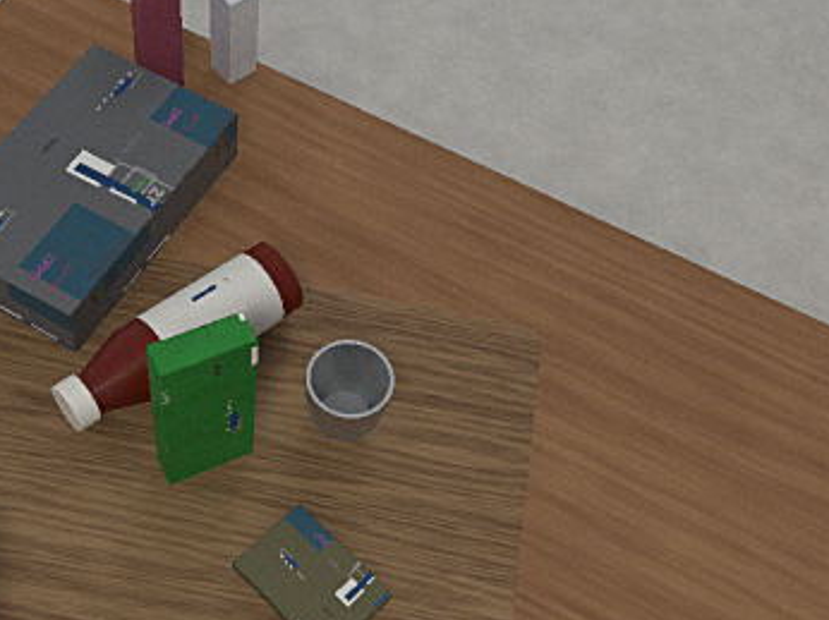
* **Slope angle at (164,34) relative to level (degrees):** 90 deg
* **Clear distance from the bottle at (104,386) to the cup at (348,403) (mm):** 43mm
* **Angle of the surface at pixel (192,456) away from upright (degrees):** 0 deg
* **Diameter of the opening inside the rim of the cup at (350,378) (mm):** 46mm
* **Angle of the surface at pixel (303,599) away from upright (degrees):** 90 deg
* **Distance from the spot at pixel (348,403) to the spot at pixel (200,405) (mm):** 126mm
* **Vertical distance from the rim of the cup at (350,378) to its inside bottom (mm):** 45mm
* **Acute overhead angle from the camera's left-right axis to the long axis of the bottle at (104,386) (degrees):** 41 deg
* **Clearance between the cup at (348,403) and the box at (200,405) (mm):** 34mm
